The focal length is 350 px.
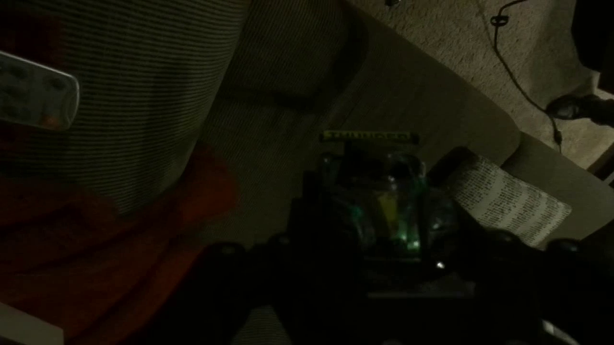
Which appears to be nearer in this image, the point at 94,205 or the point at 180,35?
the point at 94,205

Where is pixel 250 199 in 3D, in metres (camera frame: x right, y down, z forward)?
(-0.129, 0.055, 0.763)

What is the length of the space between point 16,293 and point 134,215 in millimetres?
123

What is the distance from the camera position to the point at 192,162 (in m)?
0.558

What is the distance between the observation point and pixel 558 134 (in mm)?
1705

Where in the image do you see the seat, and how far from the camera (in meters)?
[273,139], 0.694 meters

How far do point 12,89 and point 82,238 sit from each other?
13.0 cm

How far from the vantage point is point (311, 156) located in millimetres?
755

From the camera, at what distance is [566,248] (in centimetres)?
11.3

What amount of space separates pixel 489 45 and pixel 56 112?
136.6cm

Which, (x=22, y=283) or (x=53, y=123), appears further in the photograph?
(x=22, y=283)

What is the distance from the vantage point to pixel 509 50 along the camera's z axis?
130.5cm

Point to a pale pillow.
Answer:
(513, 199)

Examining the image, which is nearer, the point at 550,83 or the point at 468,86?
the point at 468,86

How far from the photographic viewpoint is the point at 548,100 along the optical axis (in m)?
1.536

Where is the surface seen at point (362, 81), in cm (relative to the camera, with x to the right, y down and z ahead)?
(10.2, -17.7, 67.1)

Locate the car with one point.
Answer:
(388, 208)

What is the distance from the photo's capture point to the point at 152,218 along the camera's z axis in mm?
409

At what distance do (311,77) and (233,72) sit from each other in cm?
13.8

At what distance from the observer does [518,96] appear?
4.781 ft
